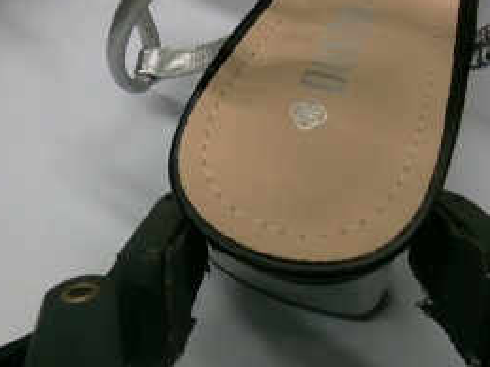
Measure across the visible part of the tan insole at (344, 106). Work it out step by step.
Physical size ≈ 4.9 cm
Endpoints: (206, 87), (442, 121)
Size in pixels = sqrt((442 - 206)^2 + (121 - 87)^2) = 238 px
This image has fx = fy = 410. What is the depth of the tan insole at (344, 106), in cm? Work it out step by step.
Distance from the camera = focal length * physical size / size in pixels = 410 * 4.9 / 238 = 8.4 cm
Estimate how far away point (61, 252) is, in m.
0.125
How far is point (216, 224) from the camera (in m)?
0.072
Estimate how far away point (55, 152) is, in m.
0.141
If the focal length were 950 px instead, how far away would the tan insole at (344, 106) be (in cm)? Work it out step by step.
Distance from the camera = focal length * physical size / size in pixels = 950 * 4.9 / 238 = 19.6 cm
